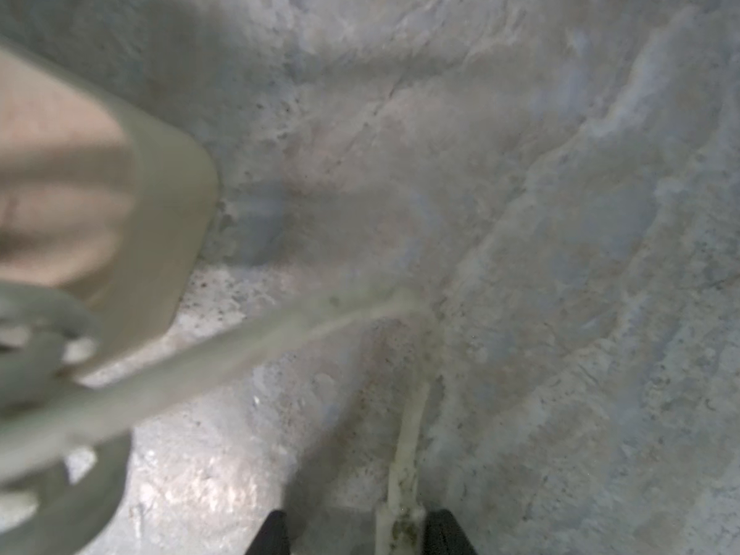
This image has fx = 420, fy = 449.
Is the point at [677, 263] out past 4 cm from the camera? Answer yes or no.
yes
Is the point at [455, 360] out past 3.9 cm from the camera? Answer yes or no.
yes
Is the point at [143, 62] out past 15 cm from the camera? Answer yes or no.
no
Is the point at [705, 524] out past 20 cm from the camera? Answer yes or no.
no
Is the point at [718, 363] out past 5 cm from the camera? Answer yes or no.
yes
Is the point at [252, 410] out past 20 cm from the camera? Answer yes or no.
no
